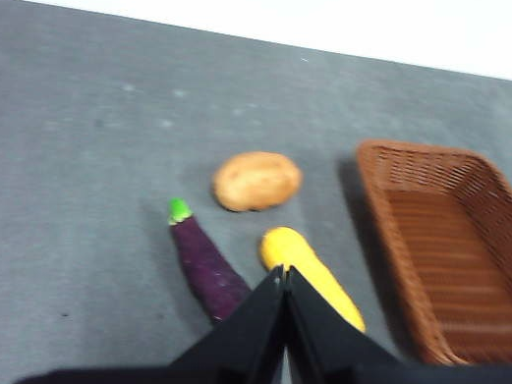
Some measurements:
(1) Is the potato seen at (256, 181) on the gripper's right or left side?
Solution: left
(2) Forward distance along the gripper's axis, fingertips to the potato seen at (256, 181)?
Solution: 12.2 inches
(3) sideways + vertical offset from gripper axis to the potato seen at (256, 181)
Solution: 1.1 inches to the left, then 3.0 inches down
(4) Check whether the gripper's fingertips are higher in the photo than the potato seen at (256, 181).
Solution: no
